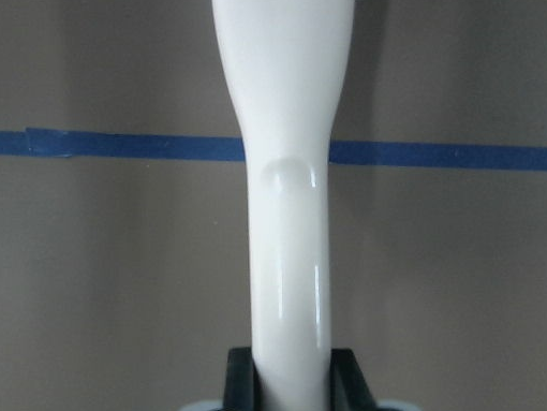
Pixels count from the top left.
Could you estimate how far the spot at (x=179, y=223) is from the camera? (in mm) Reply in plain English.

Roughly 207 millimeters from the viewpoint.

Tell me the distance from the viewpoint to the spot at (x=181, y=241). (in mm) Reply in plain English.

Roughly 210 millimeters.

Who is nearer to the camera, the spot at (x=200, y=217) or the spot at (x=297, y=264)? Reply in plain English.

That's the spot at (x=297, y=264).

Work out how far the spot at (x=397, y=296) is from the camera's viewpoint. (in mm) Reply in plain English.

223 millimeters from the camera.

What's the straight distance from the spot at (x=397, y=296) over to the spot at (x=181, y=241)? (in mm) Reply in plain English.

Approximately 98 millimeters.

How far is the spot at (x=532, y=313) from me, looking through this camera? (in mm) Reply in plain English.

The depth is 229 millimeters.

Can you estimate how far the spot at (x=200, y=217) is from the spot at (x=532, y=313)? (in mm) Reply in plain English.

Straight line: 156 millimeters.

